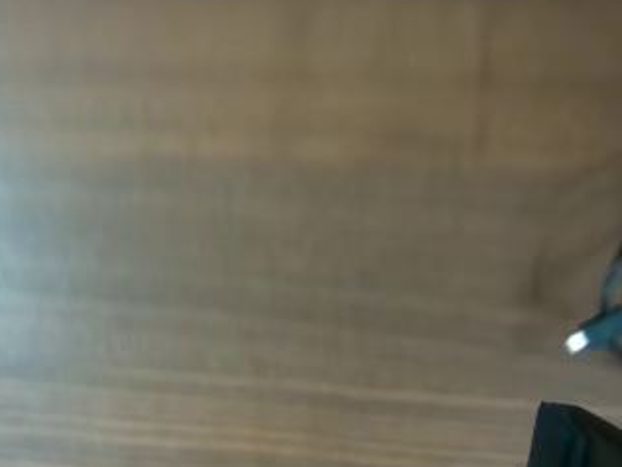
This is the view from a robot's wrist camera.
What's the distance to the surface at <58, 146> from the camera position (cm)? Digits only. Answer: 35.7
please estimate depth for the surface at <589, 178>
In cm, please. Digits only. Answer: 35.0
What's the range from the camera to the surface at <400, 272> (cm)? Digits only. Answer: 34.1
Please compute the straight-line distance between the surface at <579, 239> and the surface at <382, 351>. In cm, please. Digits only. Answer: 11.6
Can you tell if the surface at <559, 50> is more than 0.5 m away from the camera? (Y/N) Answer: N
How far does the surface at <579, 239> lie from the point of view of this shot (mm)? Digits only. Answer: 343
